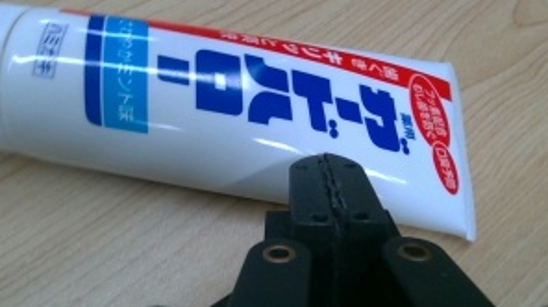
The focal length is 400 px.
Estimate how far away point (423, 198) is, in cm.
10.1
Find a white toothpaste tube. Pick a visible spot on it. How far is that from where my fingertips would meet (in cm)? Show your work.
Where the fingertips would meet: pixel (314, 193), depth ≈ 11.4 cm
White toothpaste tube: pixel (165, 102), depth ≈ 10.4 cm
Ahead = object depth − fingertip depth = 10.4 − 11.4 = -1.0 cm
Right of the fingertips ≈ -3.9 cm
Down from the fingertips ≈ -2.4 cm
Total distance = √(ahead² + right² + down²) = √((-1.0)² + (-3.9)² + (-2.4)²) = 4.7 cm
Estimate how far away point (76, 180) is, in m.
0.12
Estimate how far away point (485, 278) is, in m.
0.12
